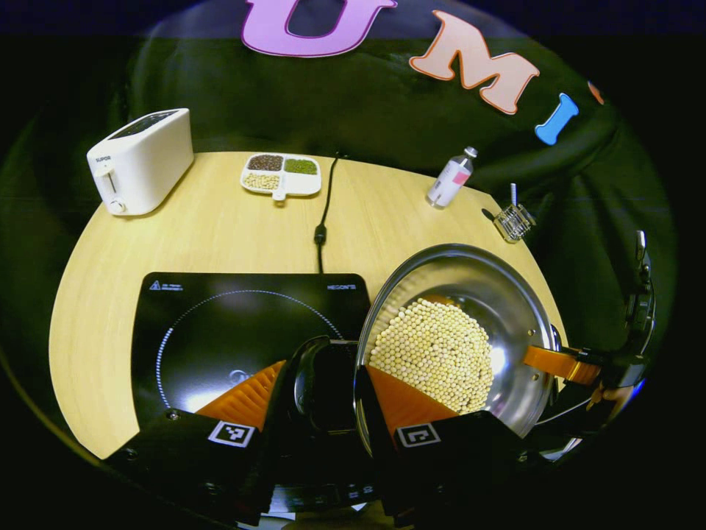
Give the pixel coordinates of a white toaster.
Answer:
(140, 160)

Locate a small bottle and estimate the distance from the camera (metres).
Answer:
(451, 179), 0.484 metres

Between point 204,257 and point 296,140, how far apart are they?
41.1cm

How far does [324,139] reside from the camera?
0.508 m

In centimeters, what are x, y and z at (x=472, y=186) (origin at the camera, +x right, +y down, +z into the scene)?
(43.3, -31.4, 72.4)

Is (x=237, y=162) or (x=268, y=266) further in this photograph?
(x=237, y=162)

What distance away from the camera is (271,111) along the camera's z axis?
0.409 meters

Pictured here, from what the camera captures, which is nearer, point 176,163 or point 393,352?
point 393,352

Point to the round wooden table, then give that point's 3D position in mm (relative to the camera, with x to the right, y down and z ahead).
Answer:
(209, 227), at (-220, -67, 312)

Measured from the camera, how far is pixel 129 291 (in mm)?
202

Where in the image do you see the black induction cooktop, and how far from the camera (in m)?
(225, 323), 0.201 m

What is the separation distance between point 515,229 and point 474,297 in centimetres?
48.1

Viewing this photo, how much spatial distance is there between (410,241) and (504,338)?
0.878ft

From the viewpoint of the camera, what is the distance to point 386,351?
21.3 centimetres

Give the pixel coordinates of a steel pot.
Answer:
[504,295]

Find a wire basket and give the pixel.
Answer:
[512,221]

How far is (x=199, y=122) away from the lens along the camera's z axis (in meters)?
0.374

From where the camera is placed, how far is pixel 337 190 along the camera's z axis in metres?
0.469

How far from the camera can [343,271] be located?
13.73 inches

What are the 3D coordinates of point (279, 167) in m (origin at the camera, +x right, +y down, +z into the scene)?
(-0.148, -0.233, 0.437)

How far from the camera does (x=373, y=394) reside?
103 millimetres

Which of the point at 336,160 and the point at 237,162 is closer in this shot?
the point at 237,162

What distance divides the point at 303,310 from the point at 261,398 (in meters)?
0.152
